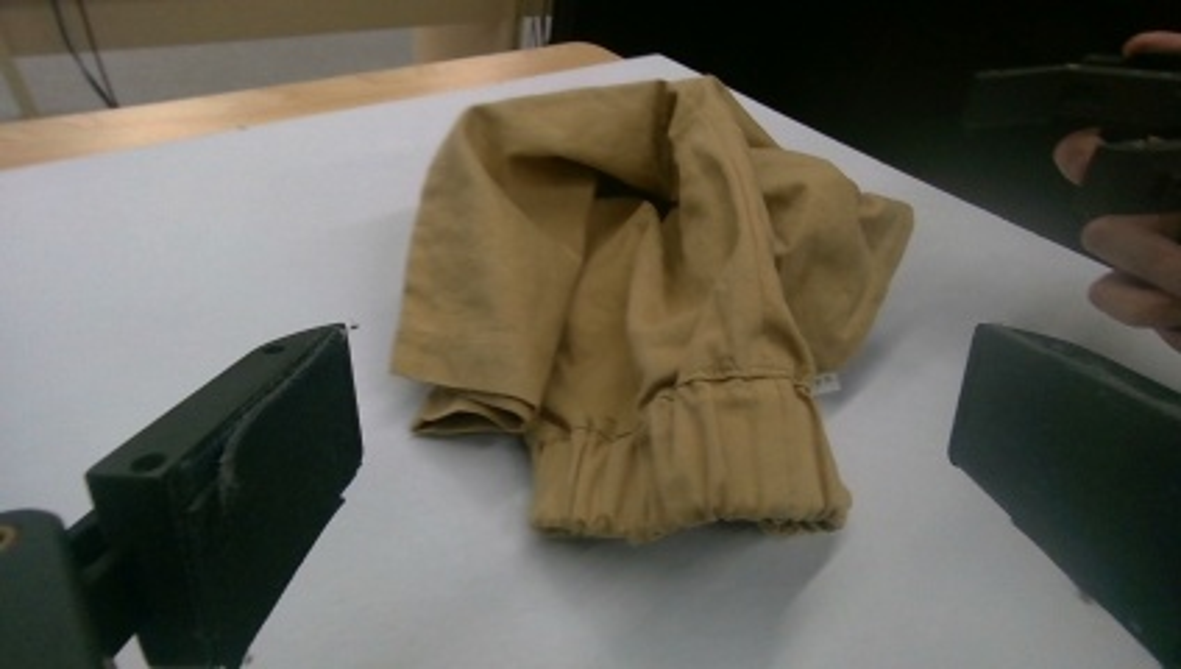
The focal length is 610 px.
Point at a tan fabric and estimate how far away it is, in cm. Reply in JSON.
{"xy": [653, 257], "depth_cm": 25.3}
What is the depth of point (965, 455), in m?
0.093
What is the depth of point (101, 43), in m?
1.183
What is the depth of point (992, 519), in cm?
24.1
